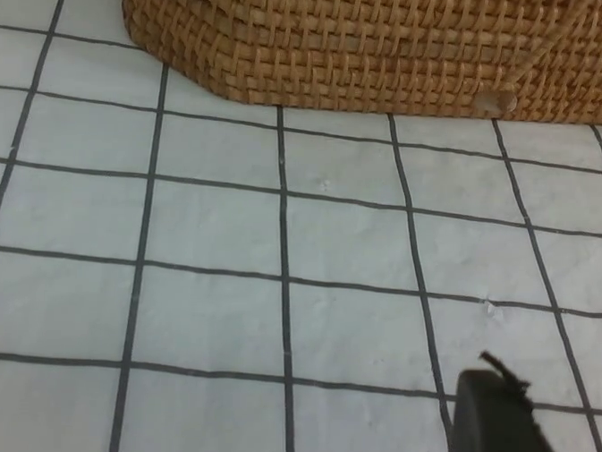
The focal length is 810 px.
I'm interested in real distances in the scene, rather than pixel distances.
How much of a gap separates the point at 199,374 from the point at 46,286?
0.175 feet

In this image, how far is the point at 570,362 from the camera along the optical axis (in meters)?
0.263

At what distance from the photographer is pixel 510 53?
32.1cm

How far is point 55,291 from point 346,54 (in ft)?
0.468

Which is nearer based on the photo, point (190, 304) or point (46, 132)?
point (190, 304)

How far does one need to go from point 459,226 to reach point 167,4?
0.137m

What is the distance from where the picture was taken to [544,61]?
0.329 m

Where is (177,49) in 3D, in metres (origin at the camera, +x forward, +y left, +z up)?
(0.313, 0.048, 0.069)

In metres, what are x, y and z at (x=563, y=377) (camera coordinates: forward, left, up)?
(0.258, -0.082, -0.047)

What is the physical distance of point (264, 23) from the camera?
0.292 meters

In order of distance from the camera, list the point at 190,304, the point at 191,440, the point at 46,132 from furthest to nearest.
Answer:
the point at 46,132 > the point at 190,304 > the point at 191,440

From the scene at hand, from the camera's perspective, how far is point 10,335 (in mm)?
221

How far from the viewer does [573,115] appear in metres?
0.355

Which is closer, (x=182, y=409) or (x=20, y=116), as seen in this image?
(x=182, y=409)

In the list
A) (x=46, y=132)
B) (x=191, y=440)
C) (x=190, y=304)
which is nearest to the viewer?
(x=191, y=440)

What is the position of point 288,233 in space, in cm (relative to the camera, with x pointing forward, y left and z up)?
(27.4, 0.4, -0.2)

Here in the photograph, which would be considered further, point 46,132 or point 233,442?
point 46,132

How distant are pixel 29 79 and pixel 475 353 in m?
0.187

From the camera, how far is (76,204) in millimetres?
261

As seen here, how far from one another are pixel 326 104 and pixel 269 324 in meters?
0.112

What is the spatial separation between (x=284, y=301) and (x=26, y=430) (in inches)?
3.39

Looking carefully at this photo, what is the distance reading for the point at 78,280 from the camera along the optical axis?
0.240m

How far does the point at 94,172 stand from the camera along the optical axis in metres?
0.273
